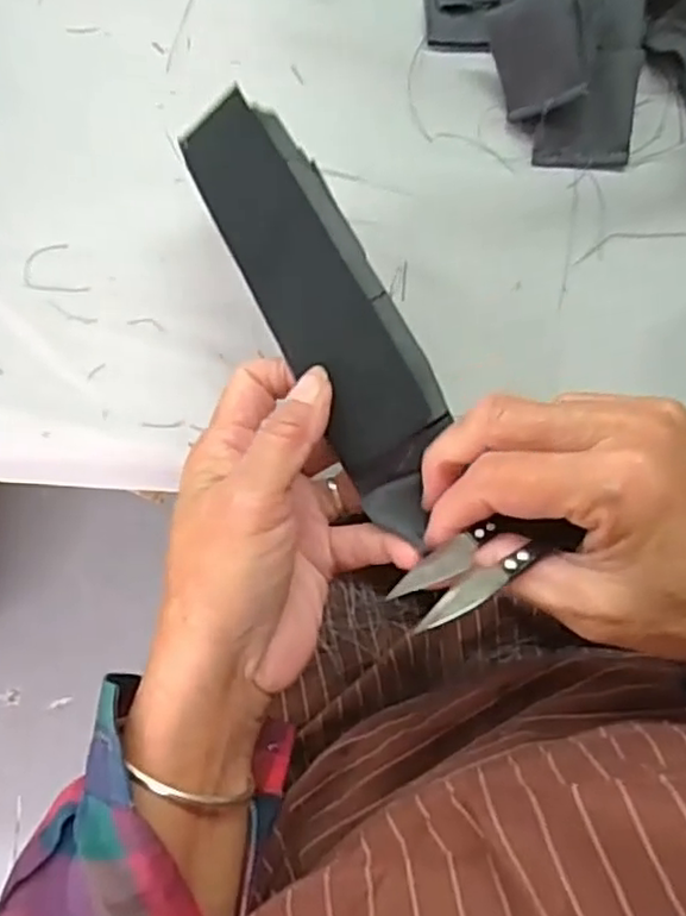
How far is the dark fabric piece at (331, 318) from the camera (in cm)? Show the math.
Endpoints: (198, 122), (423, 546)
True span ≈ 19.2 cm
Span in pixels = √((423 − 198)² + (546 − 122)²) = 480 px
Focal length ≈ 780 px
Depth = focal length × true span ÷ span in pixels = 780 × 19.2 ÷ 480 = 31.2 cm
